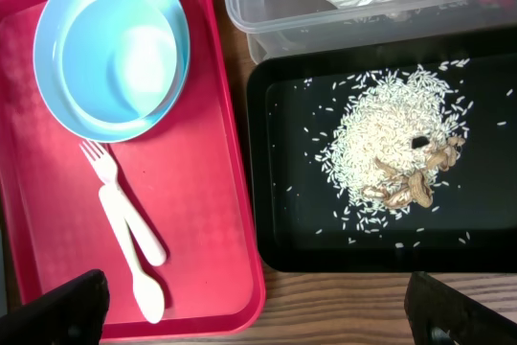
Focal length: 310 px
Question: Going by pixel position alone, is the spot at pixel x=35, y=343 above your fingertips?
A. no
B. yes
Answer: A

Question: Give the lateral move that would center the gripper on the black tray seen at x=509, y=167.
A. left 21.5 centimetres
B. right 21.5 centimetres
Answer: B

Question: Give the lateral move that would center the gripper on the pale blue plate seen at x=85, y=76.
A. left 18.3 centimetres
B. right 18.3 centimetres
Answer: A

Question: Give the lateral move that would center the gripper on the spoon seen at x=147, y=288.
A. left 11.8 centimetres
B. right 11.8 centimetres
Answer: A

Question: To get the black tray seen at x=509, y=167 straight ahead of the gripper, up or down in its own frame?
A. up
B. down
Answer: B

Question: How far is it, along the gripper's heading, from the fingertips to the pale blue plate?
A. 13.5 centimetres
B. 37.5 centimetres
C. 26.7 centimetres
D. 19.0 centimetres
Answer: C

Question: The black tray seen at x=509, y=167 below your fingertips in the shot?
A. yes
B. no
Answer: B

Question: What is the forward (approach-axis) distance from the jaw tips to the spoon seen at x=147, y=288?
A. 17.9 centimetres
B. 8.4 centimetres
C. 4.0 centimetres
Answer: A

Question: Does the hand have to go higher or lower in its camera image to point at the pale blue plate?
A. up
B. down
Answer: A

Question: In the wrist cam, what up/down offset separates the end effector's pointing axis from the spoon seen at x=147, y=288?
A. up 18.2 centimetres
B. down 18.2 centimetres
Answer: B

